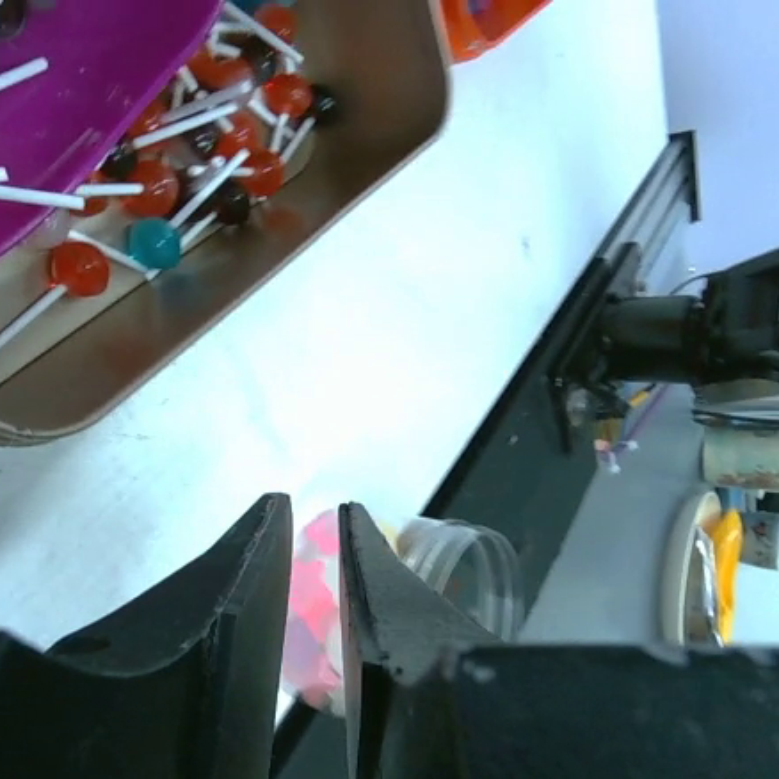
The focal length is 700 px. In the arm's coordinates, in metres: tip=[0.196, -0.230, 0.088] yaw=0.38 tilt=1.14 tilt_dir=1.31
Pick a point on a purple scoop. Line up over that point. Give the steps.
Purple scoop: at (48, 128)
Spot straight below the gripper: (102, 481)
Error right in the image ~ -0.028 m
Error up in the image ~ 0.084 m
Image right, in the arm's axes = (cos(yaw), sin(yaw)) = (cos(0.38), sin(0.38)) = (0.929, 0.371)
Image up, in the arm's axes = (-sin(yaw), cos(yaw)) = (-0.371, 0.929)
Move = error right * image right + error up * image up = -0.028 * (0.929, 0.371) + 0.084 * (-0.371, 0.929) = (-0.057, 0.068) m
Goal = tip + move = (0.196, -0.230) + (-0.057, 0.068) = (0.139, -0.162) m
Length of the move = sqrt((-0.057)**2 + 0.068**2) = 0.089 m
Lined up to begin with (within 0.02 m)? 0.089 >= 0.02, so no
